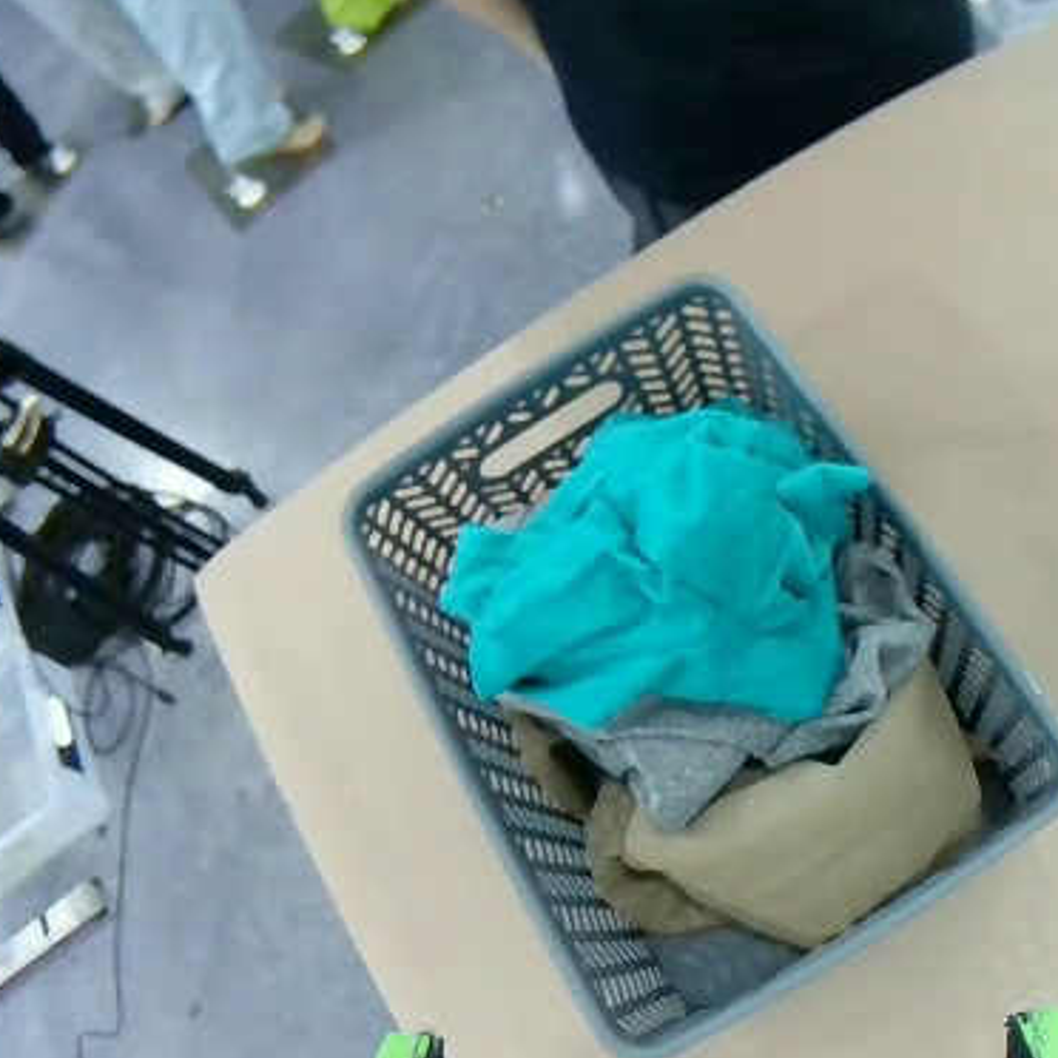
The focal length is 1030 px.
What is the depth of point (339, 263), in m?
1.806
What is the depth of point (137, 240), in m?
1.984
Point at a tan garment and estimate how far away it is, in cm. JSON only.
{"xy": [803, 848], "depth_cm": 42.0}
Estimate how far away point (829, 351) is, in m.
0.592
